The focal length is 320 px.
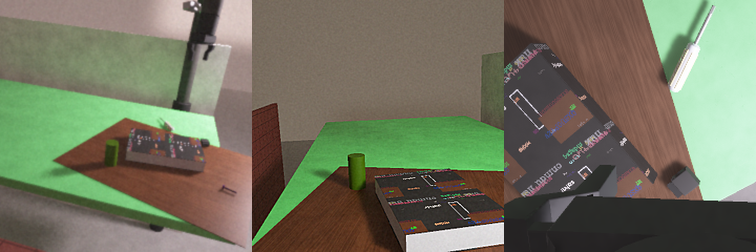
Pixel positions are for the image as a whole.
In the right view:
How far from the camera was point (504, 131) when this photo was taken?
45.4 cm

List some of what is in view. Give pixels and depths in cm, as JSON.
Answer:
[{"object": "screwdriver", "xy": [688, 58], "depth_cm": 38.5}, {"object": "book", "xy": [548, 129], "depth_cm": 43.7}, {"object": "plug", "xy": [684, 182], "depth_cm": 42.6}]

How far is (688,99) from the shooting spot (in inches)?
16.32

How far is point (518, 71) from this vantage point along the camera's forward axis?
428 mm

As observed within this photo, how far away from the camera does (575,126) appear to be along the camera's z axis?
1.400 feet

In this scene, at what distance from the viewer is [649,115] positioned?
1.417ft

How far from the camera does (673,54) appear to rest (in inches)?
15.97

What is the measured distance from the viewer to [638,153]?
1.459 ft

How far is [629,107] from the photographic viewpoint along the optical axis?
1.434 feet
